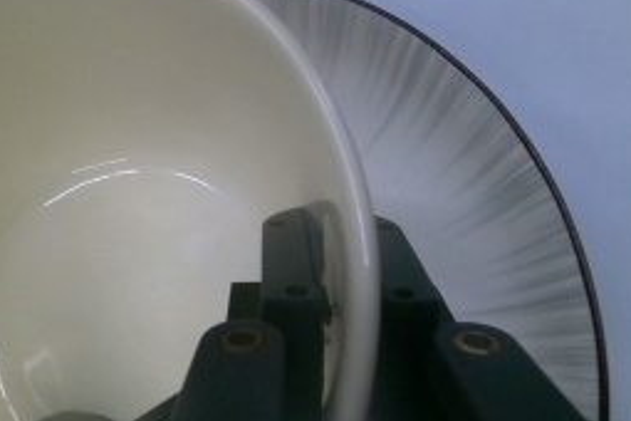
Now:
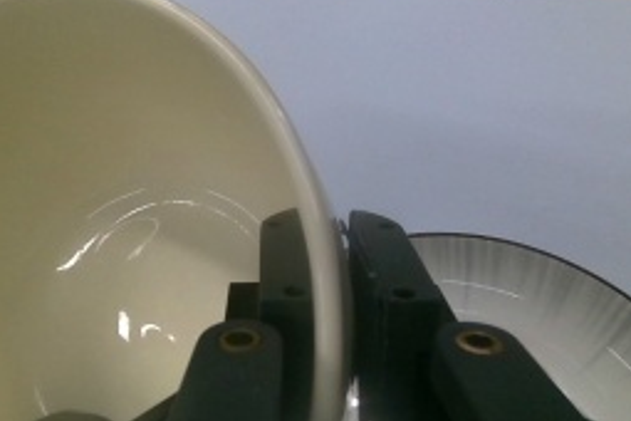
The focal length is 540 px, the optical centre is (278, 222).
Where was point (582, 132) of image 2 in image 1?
out of view
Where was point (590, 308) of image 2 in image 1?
[368, 58]
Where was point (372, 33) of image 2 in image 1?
out of view
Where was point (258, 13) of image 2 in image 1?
out of view
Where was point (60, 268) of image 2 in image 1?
moved
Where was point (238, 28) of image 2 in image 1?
out of view
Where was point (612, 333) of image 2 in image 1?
[398, 90]
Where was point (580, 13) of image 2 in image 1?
out of view
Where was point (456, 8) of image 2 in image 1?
out of view
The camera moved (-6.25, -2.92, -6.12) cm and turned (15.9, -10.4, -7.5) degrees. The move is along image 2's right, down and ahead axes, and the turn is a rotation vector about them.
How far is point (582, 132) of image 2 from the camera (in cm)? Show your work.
Match in image 1: out of view, so can't triangulate
Estimated depth ≈ 24.9 cm
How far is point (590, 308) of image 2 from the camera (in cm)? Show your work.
Match in image 1: (368, 58)
Lens distortion: small
With the camera's turn undone = (368, 58) rotated by (-15.9, 10.4, 7.5) degrees = (479, 228)
Parallax in x = 479 - 590 = -111 px
Pixels from centre = 479 - 278 = 201 px
Depth = (focal length × move right - pixels from centre × move ahead) / parallax = (540 × (-6.25) - 201 × (-6.12)) / (-111) = (-3375 - (-1230.12)) / (-111) = -2144.88 / (-111) = 19.3 cm
